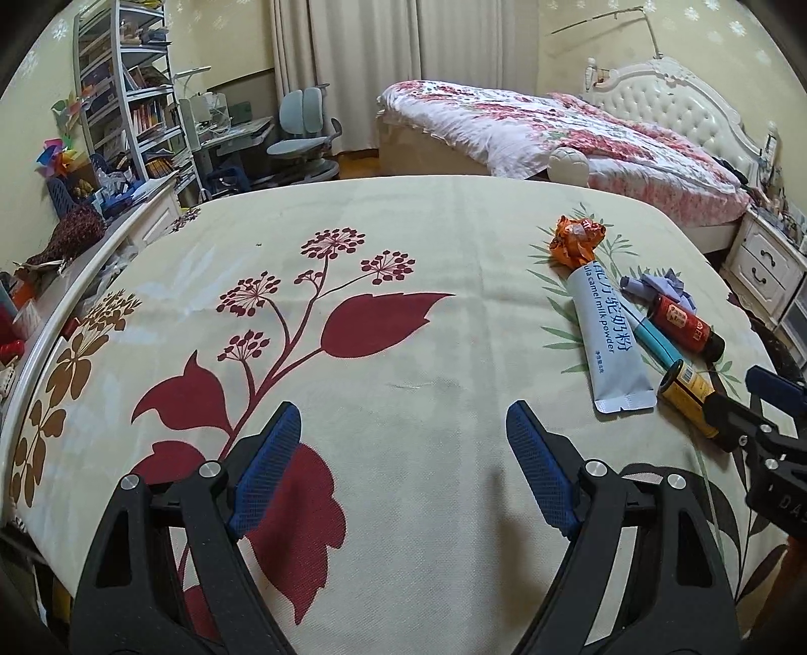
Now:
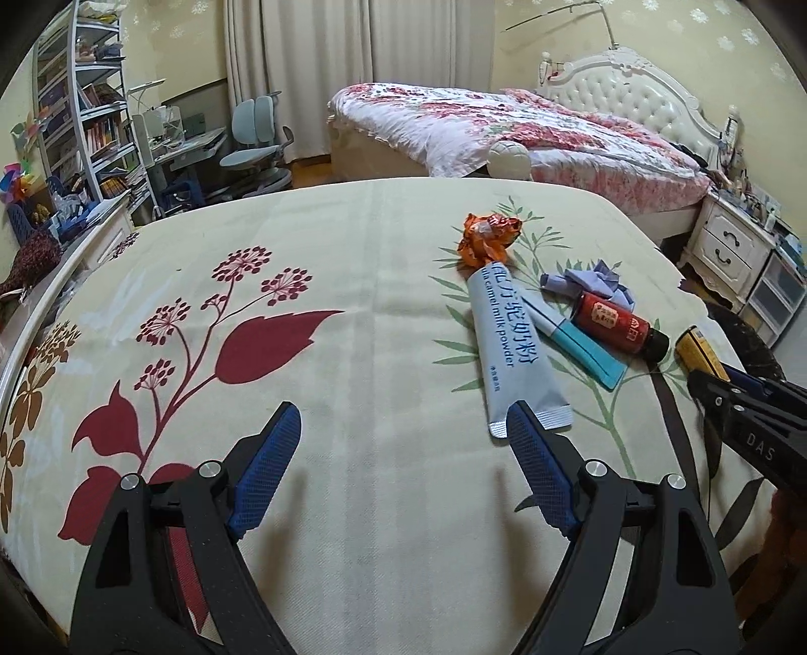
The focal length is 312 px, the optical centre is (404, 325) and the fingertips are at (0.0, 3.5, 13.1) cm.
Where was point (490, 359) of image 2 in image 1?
[594, 345]
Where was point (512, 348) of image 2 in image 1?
[612, 337]
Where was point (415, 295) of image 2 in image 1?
[518, 285]
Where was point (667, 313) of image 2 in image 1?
[716, 321]
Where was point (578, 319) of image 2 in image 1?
[654, 318]
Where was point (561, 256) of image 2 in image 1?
[632, 262]
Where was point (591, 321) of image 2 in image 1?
[666, 321]
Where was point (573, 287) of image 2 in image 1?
[648, 290]
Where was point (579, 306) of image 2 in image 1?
[656, 306]
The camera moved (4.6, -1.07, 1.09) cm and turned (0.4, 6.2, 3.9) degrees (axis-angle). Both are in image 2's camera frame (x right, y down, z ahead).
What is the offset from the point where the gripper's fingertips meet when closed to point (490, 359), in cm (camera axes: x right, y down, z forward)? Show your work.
Same point in image 1: (594, 345)
Lens distortion: too large to triangulate
Depth by eye ≈ 14.6 cm
Right of the camera = (x − centre x) × depth ÷ focal length = (490 − 404) × 14.6 ÷ 312 = 4.0 cm
Down from the camera = (y − centre y) × depth ÷ focal length = (359 − 325) × 14.6 ÷ 312 = 1.6 cm
From the fingertips = (right, down, depth) − fingertips = (4.0, 1.6, 14.6) − (0.0, 3.5, 13.1) = (4.0, -1.9, 1.5) cm
Would closing now pinch that exact spot? no
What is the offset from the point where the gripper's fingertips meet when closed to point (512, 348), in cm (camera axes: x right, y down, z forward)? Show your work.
Same point in image 1: (612, 337)
Lens distortion: too large to triangulate
Depth by eye ≈ 14.5 cm
Right of the camera ≈ 5.2 cm
Down from the camera ≈ 1.1 cm
From the fingertips = (right, down, depth) − fingertips = (5.2, 1.1, 14.5) − (0.0, 3.5, 13.1) = (5.2, -2.4, 1.4) cm
Would closing now pinch that exact spot? no
